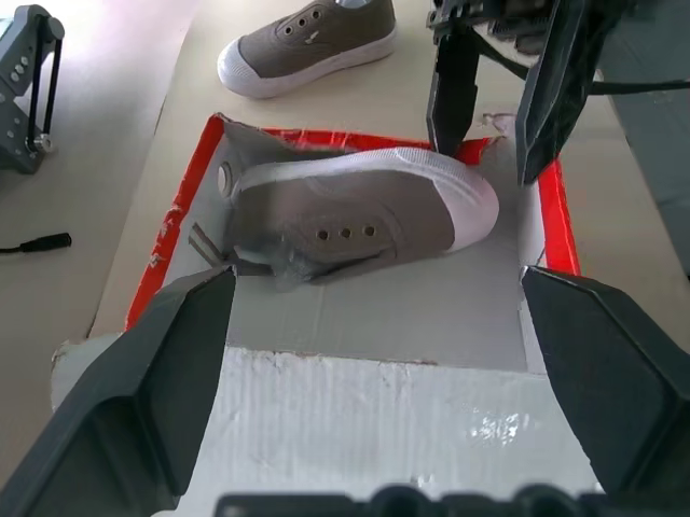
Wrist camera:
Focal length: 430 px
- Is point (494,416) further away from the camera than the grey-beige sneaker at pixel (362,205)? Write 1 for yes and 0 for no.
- 0
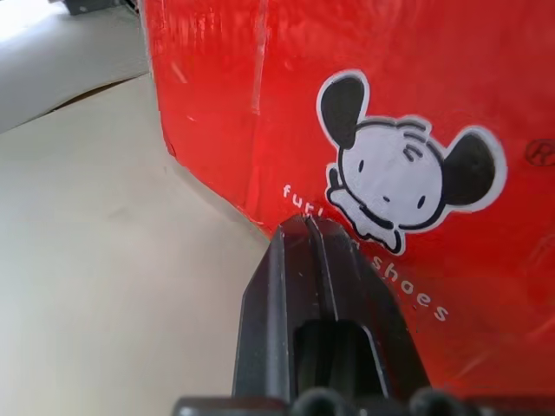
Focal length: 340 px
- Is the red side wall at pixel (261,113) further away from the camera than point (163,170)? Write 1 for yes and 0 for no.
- 0
